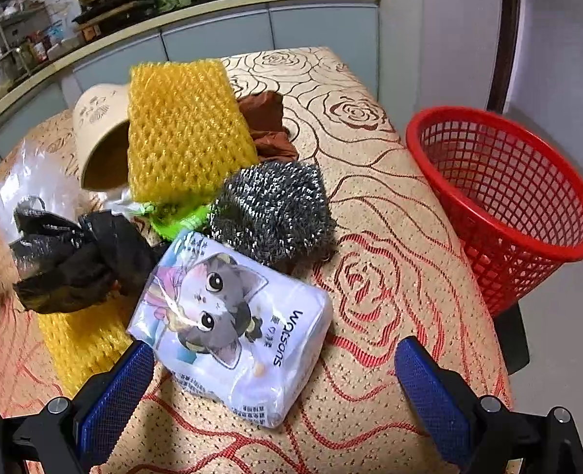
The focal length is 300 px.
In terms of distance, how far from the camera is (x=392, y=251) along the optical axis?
14.7cm

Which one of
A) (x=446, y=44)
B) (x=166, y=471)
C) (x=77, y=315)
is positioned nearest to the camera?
(x=166, y=471)

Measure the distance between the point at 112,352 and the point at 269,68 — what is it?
388 mm

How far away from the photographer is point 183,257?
117 millimetres

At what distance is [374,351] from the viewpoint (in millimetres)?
114

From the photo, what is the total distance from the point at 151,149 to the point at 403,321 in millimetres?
142

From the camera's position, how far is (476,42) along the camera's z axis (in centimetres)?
65.3

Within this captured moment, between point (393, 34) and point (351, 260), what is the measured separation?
0.995 metres

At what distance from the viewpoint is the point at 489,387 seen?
95 millimetres

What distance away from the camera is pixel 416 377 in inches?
3.48

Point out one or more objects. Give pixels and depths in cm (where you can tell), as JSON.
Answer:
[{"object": "steel-wool scourer", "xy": [272, 213], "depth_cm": 11.5}, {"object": "brown cloth", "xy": [267, 121], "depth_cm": 19.6}, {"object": "green scrap", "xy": [175, 220], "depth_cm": 13.9}, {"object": "red mesh basket", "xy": [505, 194]}, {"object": "black bag", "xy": [83, 257], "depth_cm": 9.6}]

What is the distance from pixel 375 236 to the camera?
15.4 cm

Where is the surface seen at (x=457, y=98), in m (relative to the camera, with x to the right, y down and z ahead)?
(0.558, -0.472, 0.815)

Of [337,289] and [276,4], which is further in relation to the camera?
[276,4]

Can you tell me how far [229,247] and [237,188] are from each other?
2.5cm

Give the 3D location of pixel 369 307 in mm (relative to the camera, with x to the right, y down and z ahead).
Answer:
(35, 31, 128)

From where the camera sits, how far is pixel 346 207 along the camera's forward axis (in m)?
0.171

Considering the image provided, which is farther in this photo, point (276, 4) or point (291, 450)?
point (276, 4)
